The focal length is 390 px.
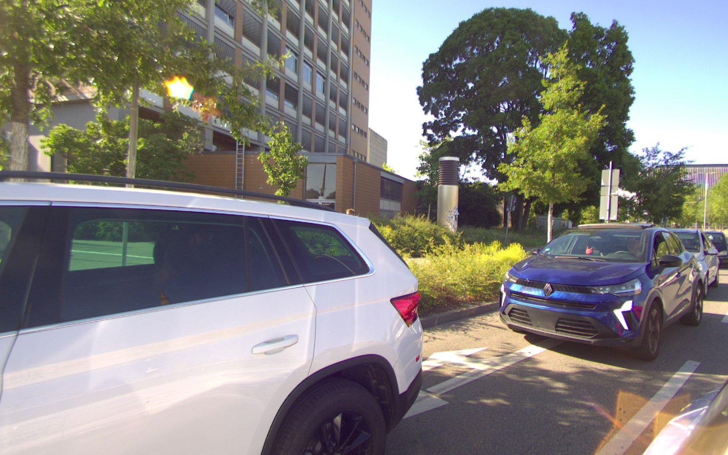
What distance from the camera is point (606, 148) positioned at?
31880 millimetres

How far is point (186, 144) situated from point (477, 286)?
18454 mm

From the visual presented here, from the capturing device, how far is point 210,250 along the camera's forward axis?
75.6 inches

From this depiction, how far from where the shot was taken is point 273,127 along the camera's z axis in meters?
5.01

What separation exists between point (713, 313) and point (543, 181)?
16.3ft

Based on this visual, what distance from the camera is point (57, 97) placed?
3.94 m

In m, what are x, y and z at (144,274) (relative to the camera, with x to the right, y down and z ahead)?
(-1.53, 0.32, 2.77)

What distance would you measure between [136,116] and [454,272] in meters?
5.57

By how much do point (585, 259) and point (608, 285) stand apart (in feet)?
2.24

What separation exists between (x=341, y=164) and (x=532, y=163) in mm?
13419

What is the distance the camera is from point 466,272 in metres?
7.83

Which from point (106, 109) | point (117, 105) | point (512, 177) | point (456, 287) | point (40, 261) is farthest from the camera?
point (512, 177)

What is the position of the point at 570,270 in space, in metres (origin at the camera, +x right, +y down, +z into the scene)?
(2.49, 0.50, 4.74)

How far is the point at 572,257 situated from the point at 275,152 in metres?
14.1

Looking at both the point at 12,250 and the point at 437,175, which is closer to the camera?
the point at 12,250

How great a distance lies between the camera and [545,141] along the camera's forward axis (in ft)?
36.9

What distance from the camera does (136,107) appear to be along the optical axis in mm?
4420

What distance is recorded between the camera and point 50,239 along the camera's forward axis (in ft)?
4.48

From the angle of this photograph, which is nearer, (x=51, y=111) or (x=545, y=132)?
(x=51, y=111)

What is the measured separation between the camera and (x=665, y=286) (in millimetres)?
4954

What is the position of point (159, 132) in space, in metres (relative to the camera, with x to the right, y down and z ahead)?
(-10.56, -4.74, 20.43)

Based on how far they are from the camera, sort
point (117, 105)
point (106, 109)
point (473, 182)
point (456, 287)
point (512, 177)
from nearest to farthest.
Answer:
point (117, 105) → point (106, 109) → point (456, 287) → point (512, 177) → point (473, 182)
